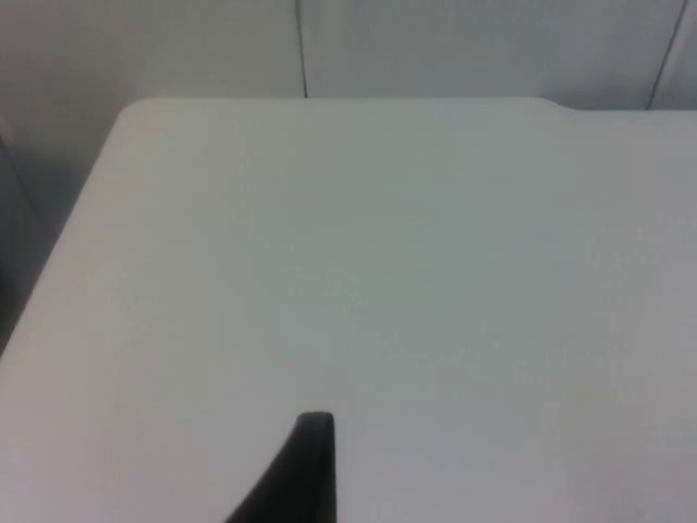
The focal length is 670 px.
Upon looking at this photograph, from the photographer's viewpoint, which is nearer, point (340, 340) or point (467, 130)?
point (340, 340)

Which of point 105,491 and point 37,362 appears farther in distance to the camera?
point 37,362

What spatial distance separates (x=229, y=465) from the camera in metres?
0.478

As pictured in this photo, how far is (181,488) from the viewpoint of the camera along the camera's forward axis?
1.531 ft

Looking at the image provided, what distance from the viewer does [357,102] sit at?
2.558ft

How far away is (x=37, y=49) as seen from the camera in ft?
2.442

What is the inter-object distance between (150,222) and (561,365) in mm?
399

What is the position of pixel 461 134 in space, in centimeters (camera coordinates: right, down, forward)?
(11.9, -15.2, 73.3)

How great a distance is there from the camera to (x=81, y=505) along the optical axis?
46.0 cm

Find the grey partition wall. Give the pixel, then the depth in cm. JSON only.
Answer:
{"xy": [436, 45], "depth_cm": 72.8}

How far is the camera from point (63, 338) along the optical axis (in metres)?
0.557

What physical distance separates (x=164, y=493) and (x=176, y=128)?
436 millimetres

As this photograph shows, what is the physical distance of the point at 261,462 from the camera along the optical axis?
478 mm

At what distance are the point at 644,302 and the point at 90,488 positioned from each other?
1.495ft

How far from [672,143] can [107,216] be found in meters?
0.585

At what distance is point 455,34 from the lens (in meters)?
0.719

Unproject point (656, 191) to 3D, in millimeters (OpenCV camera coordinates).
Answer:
(297, -81, 660)

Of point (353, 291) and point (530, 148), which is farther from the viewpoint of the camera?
point (530, 148)
